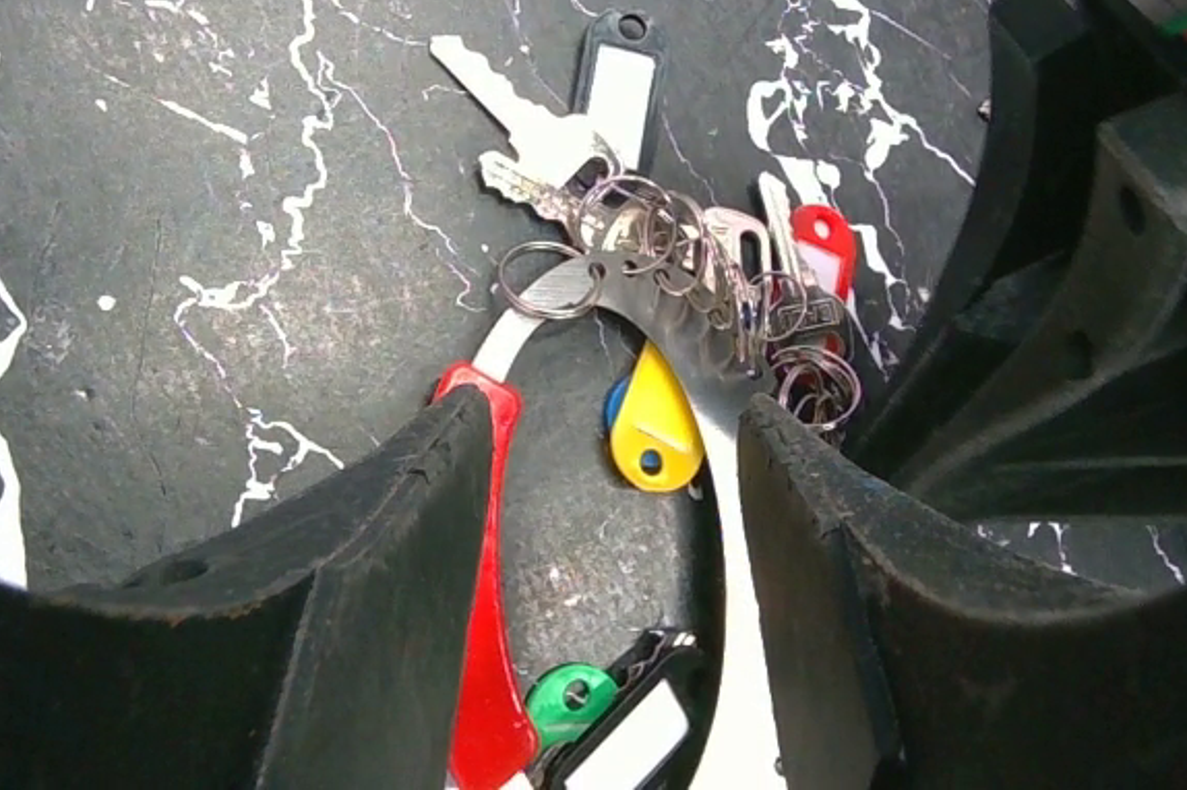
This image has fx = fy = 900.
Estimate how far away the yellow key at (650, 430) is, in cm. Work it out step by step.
True size ≈ 2.7 cm
Edges: (629, 378), (674, 489)
Size in the image = sqrt((674 - 629)^2 + (489 - 378)^2) = 120 px
Depth = focal length * true size / size in the image = 900 * 2.7 / 120 = 20.2 cm
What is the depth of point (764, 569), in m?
0.117
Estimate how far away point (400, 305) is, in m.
0.189
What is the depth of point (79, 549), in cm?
15.7
